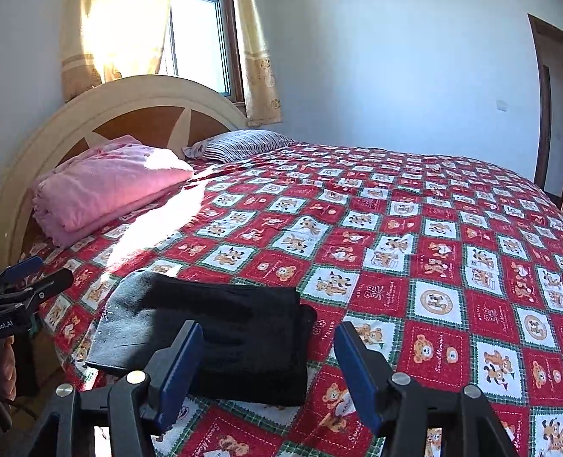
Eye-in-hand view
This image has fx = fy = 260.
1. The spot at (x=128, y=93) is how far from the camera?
100.7 cm
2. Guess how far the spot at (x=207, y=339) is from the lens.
28.5 cm
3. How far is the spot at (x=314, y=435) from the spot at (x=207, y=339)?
16.7 cm
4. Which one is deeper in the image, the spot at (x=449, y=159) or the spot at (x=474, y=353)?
The spot at (x=449, y=159)
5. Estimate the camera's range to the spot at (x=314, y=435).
19.1 cm
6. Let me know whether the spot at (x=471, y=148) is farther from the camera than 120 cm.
Yes
